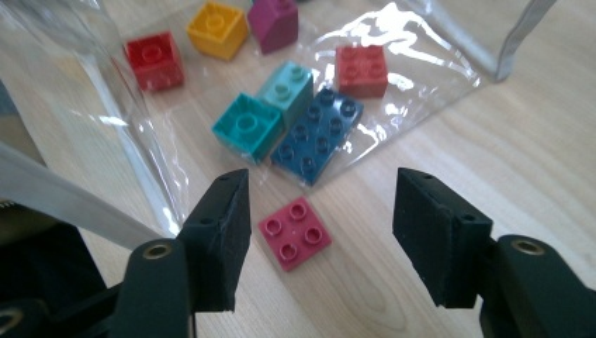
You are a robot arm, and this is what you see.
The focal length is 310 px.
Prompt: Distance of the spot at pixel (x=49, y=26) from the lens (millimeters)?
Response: About 258 millimeters.

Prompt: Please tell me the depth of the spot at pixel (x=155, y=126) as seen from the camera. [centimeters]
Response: It's 21.6 centimeters away.

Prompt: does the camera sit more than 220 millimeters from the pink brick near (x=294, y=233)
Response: no

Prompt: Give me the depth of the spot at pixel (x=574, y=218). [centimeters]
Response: Somewhere near 17.4 centimeters.

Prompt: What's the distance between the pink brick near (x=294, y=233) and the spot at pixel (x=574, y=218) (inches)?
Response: Estimated: 6.3 inches.

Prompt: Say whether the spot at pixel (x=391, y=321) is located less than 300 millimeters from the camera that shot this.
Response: yes

